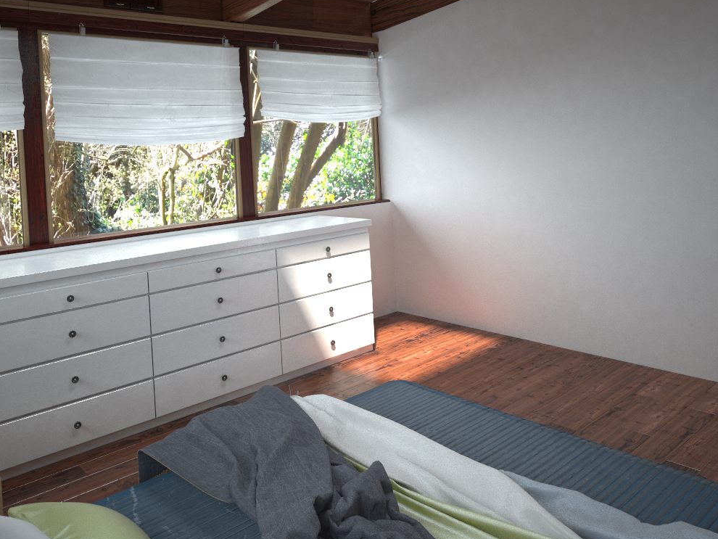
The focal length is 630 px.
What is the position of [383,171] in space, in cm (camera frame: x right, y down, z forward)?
(20, -81, 519)

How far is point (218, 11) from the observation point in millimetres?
4114

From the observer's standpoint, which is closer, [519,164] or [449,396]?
[449,396]

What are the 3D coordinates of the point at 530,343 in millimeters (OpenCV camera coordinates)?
(1144, 481, 4378)

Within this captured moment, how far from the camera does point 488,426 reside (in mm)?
2507

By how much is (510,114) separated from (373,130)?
1.26 m

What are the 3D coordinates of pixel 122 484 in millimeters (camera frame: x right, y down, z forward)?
(-999, 888, 2876)

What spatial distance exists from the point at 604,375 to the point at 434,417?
1.60 metres

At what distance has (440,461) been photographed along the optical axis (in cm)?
216

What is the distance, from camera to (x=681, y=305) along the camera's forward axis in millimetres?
3634

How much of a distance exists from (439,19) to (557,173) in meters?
1.46

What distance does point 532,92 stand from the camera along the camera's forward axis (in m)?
4.04

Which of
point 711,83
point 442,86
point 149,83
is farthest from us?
point 442,86

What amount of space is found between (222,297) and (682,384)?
8.31ft

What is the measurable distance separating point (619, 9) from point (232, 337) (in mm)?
2916

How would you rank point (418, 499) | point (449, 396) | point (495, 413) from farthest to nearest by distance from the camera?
point (449, 396), point (495, 413), point (418, 499)

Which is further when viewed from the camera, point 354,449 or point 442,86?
point 442,86

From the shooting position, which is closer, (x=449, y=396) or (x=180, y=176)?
(x=449, y=396)

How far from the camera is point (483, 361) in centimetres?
409

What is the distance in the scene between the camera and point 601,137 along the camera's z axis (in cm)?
376

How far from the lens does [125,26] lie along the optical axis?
360cm

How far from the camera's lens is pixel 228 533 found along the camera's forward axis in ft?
6.38

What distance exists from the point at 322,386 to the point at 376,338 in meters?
0.91
